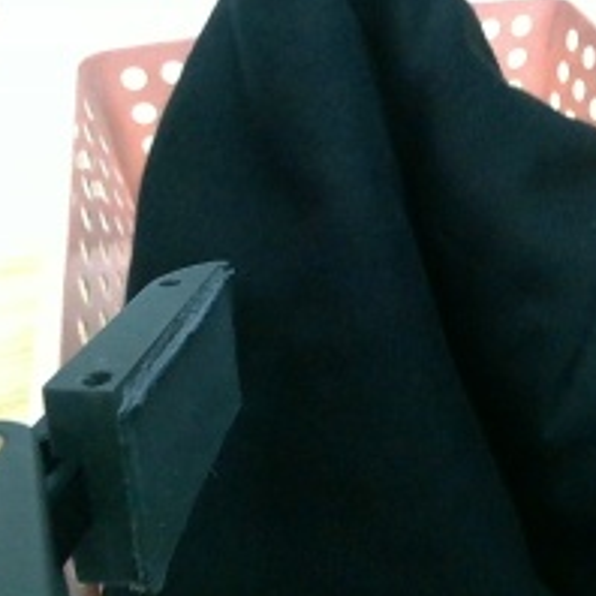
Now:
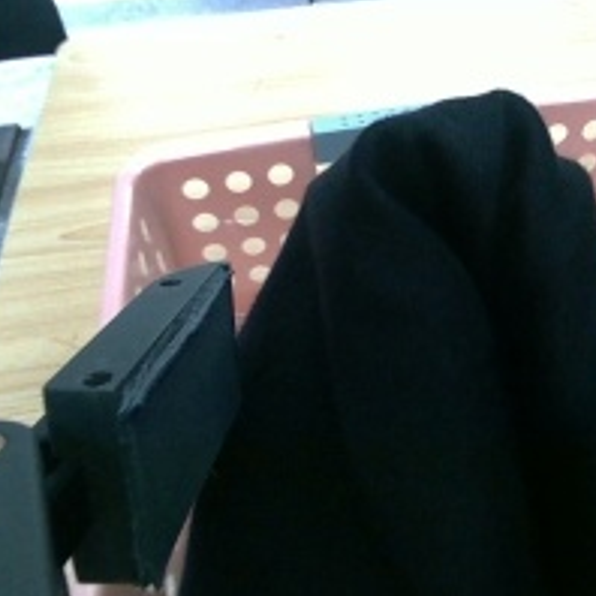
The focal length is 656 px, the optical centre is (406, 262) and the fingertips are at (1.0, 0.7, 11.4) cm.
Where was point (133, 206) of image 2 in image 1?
[77, 93]
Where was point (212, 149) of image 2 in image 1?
[147, 41]
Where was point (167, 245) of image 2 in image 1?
[109, 133]
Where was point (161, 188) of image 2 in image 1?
[101, 74]
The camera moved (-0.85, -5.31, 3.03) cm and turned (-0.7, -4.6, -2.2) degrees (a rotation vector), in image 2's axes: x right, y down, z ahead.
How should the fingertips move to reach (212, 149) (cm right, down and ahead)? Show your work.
Same point in image 1: (147, 41)
Lens distortion: small
Corrected for the turn = (147, 41) rotated by (0.7, 4.6, 2.2) degrees = (214, 30)
Disparity in y = 30 − 149 = -119 px
Pixels from centre = 30 − 262 = -232 px
Depth = (focal length × move down − pixels from centre × move ahead) / disparity = (656 × (-5.31) − (-232) × 3.03) / (-119) = (-3483.36 − (-702.96)) / (-119) = -2780.4 / (-119) = 23.4 cm
Right of the camera = (x − centre x) × depth / focal length = (212 − 406) × 23.4 / 656 = -6.9 cm
Down from the camera = (y − centre y) × depth / focal length = (149 − 262) × 23.4 / 656 = -4.0 cm
Offset = (right, down, depth) − fingertips = (-6.9, -4.0, 23.4) − (1.0, 0.7, 11.4) = (-7.9, -4.7, 12.0) cm
Between the fingers? no
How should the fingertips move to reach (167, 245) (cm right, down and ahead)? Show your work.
Same point in image 1: (109, 133)
Lens distortion: small
Corrected for the turn = (109, 133) rotated by (0.7, 4.6, 2.2) degrees = (175, 119)
Disparity in y = 119 − 245 = -126 px
Pixels from centre = 119 − 262 = -143 px
Depth = (focal length × move down − pixels from centre × move ahead) / disparity = (656 × (-5.31) − (-143) × 3.03) / (-126) = (-3483.36 − (-433.29)) / (-126) = -3050.07 / (-126) = 24.2 cm
Right of the camera = (x − centre x) × depth / focal length = (167 − 406) × 24.2 / 656 = -8.8 cm
Down from the camera = (y − centre y) × depth / focal length = (245 − 262) × 24.2 / 656 = -0.6 cm
Offset = (right, down, depth) − fingertips = (-8.8, -0.6, 24.2) − (1.0, 0.7, 11.4) = (-9.8, -1.3, 12.8) cm
Between the fingers? no
